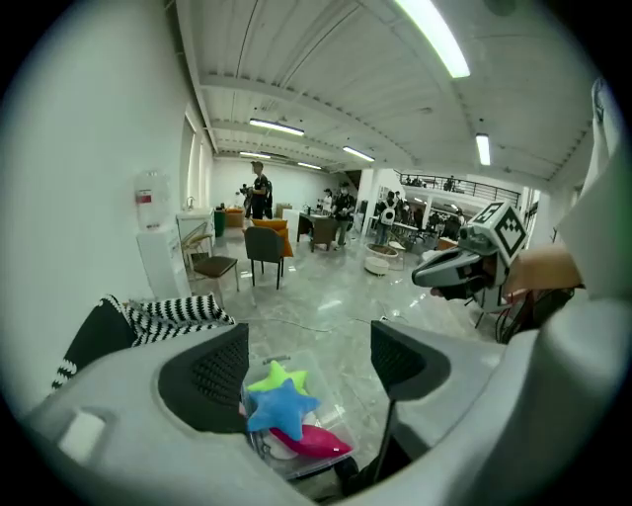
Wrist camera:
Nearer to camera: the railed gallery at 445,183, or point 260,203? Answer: Point 260,203
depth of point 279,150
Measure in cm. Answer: 494.0 cm
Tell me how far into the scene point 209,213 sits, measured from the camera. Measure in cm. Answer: 206.4 cm
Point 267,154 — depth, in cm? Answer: 493.7 cm
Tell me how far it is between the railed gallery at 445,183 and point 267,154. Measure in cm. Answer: 655.9 cm
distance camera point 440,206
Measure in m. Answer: 4.404 m
